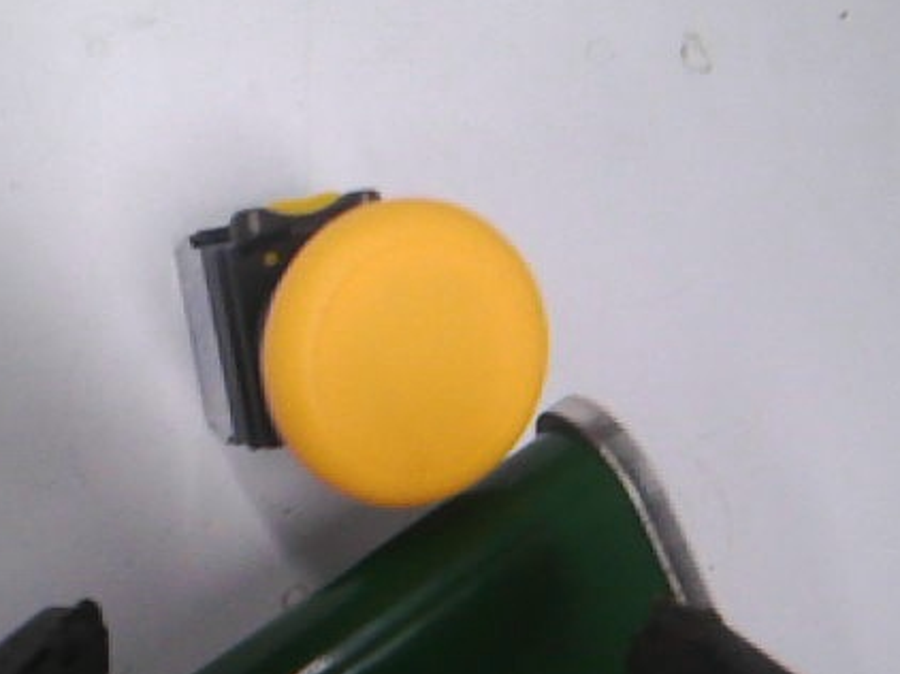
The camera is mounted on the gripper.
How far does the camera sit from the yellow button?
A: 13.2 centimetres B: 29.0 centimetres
A

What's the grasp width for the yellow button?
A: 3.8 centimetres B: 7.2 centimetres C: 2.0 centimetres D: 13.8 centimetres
A

